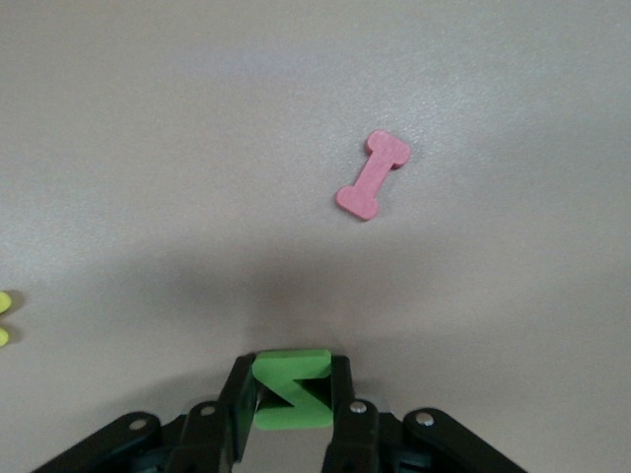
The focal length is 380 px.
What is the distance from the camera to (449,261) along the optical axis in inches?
5.93

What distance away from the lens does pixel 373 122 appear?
0.483 feet

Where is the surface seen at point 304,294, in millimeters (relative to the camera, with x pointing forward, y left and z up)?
(154, 5, -23)

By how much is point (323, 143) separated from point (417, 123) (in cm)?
3.7

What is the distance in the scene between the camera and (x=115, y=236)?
15.4 centimetres

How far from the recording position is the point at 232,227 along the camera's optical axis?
153 millimetres

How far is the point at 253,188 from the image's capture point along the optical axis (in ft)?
0.495

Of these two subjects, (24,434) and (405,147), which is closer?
(405,147)

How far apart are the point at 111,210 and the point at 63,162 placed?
0.090 ft

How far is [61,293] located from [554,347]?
203 mm

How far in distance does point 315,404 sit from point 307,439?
0.022 meters

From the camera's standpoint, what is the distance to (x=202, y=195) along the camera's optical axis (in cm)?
15.2

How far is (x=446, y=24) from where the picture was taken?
0.470ft

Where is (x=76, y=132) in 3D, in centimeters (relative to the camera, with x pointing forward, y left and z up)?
(15.1, 9.7, 4.2)

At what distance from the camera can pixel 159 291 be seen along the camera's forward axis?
156mm

